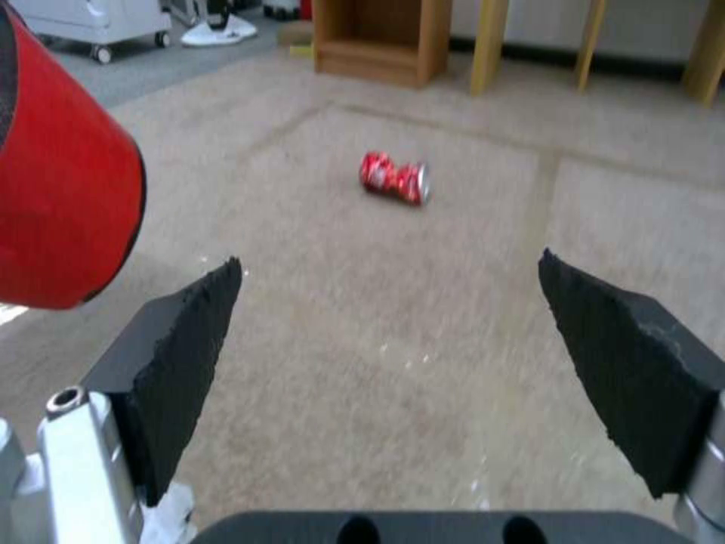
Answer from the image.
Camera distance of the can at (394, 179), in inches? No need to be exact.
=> I'd estimate 26 inches.
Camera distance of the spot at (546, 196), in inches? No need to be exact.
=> I'd estimate 27 inches.
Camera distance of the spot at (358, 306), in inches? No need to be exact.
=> I'd estimate 19 inches.
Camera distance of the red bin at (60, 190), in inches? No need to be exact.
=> I'd estimate 12 inches.
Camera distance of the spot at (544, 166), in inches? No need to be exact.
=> I'd estimate 31 inches.
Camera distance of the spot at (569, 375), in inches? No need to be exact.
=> I'd estimate 16 inches.
